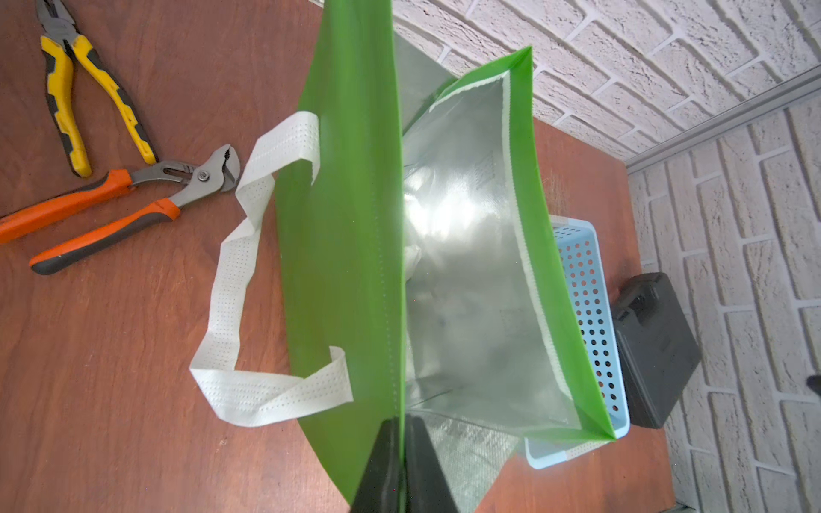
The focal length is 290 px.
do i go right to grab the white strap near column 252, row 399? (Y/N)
N.

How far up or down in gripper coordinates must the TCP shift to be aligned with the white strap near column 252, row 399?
Go 3.4 centimeters down.

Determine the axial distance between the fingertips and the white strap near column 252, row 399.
About 3.8 centimeters, forward only.

